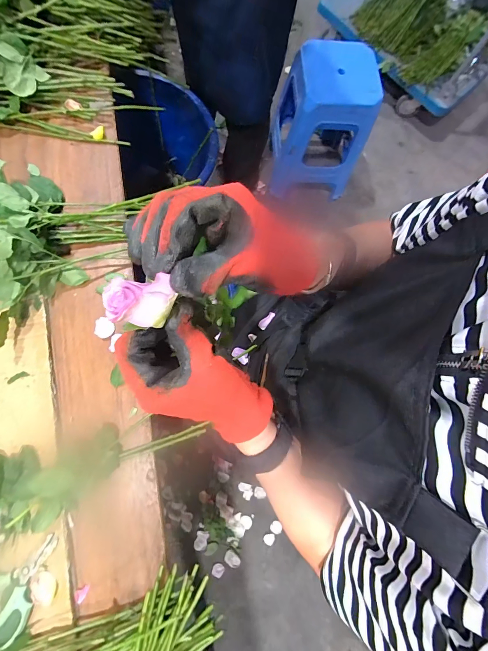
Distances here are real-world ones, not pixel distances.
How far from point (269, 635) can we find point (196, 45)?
6.439ft

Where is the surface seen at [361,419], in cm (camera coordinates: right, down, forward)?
(9.9, 7.9, 25.6)

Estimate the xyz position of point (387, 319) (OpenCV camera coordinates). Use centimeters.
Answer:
(12.7, -0.5, 27.0)

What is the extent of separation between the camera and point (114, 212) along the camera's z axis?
561mm

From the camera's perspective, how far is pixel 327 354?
0.320 metres

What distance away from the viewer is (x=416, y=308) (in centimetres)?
25.2

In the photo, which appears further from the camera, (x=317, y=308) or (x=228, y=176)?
(x=228, y=176)

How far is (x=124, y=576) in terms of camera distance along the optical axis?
18.71 inches

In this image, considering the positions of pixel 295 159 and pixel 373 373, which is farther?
pixel 295 159

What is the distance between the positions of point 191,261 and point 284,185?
144.4 cm

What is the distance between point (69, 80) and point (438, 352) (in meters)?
0.844

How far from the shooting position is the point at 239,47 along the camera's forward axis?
35.86 inches

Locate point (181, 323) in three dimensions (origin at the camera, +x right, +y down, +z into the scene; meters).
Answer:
(-0.047, -0.001, 0.230)

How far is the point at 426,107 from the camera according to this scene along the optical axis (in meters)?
2.069

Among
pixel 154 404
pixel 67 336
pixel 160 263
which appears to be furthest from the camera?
pixel 67 336

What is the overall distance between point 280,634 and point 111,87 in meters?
1.744

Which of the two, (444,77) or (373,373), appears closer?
(373,373)

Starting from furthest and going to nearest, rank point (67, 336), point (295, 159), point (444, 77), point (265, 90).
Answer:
point (444, 77) → point (295, 159) → point (265, 90) → point (67, 336)

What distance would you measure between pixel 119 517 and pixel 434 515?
483 millimetres

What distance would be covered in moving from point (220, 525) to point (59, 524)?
82.2cm

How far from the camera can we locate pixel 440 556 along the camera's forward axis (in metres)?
0.178

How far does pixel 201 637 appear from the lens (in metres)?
0.456

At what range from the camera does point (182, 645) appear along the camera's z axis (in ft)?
1.477
